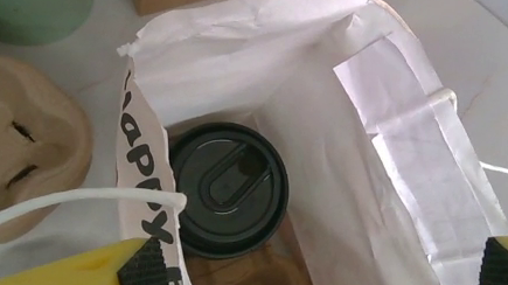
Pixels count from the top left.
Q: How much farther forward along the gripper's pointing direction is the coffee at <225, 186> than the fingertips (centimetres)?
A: 17.1 cm.
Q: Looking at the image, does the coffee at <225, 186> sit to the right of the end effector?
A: No.
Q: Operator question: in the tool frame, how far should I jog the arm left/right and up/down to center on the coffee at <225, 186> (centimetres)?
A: Left by 6.0 cm; down by 11.3 cm.
